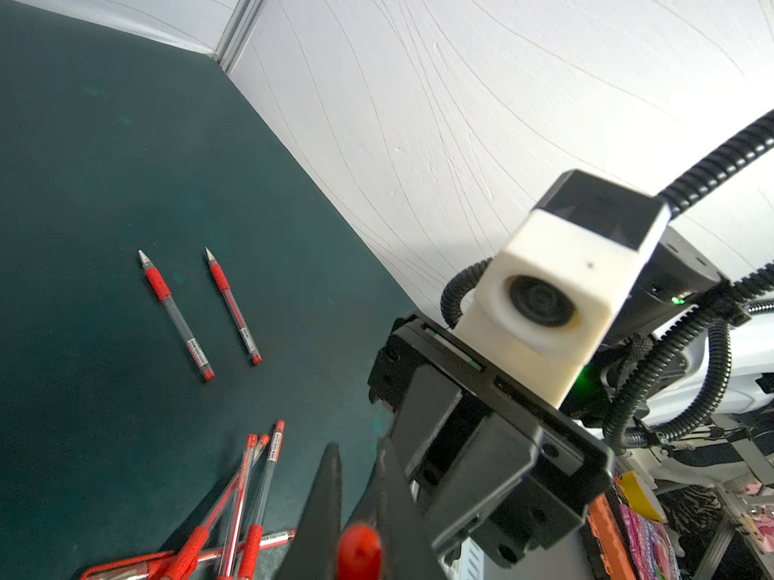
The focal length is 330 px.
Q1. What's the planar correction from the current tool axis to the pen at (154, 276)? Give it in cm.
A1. 18.8 cm to the left; 4.7 cm down

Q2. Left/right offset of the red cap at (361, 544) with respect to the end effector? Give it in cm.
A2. 0.1 cm to the right

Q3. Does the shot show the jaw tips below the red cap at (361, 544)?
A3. no

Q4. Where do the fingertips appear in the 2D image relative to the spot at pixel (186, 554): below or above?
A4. above

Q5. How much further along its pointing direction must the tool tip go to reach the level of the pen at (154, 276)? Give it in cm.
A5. 21.2 cm

